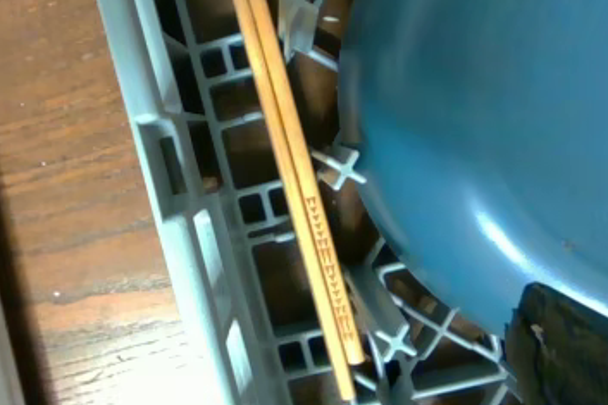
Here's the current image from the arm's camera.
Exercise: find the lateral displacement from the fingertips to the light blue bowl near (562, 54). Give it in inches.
Right 3.7 in
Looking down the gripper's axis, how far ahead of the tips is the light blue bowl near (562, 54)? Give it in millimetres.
80 mm
